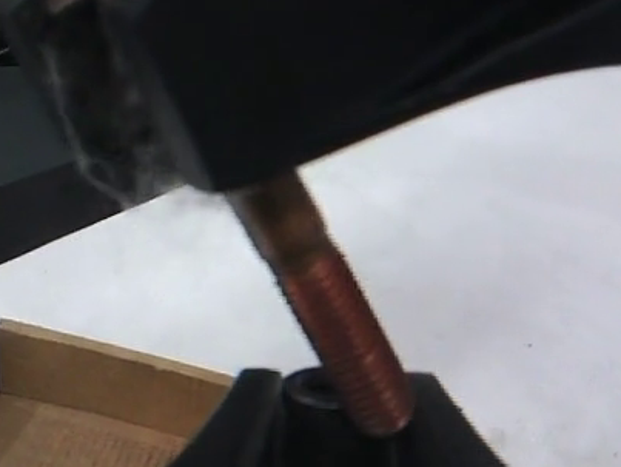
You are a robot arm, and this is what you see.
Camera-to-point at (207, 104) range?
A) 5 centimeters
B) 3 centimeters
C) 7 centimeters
C
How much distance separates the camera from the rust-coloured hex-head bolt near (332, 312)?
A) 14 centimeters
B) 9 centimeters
B
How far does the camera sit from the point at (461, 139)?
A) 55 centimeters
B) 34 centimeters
A
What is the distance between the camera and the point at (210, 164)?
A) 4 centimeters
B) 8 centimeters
B
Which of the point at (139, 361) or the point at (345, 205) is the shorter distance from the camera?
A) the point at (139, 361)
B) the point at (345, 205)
A
